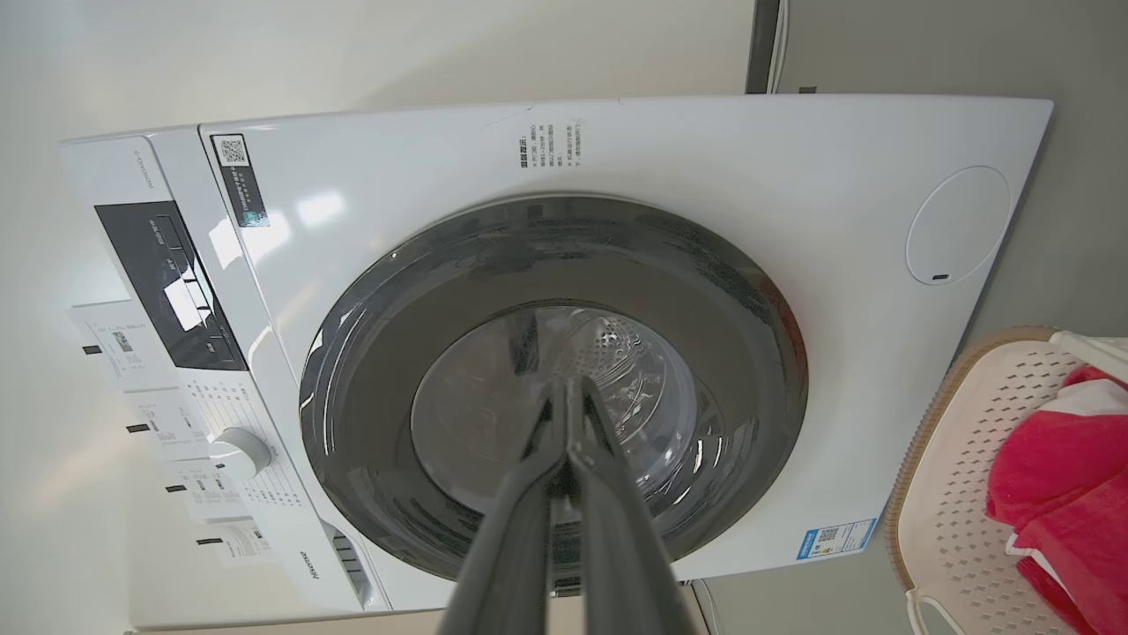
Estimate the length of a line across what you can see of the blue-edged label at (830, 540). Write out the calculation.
Actual size ~ 10.4 cm
Edges: (802, 545), (870, 533)
Apparent size = sqrt((870 - 802)**2 + (545 - 533)**2) = 69 px
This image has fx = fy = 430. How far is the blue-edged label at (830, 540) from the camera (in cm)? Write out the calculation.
Depth = focal length * actual size / apparent size = 430 * 10.4 / 69 = 64.8 cm
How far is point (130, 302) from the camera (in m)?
0.433
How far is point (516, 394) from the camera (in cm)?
48.9
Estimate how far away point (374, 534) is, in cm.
48.2
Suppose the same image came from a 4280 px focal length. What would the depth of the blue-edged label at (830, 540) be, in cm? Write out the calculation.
Depth = focal length * actual size / apparent size = 4280 * 10.4 / 69 = 645.1 cm
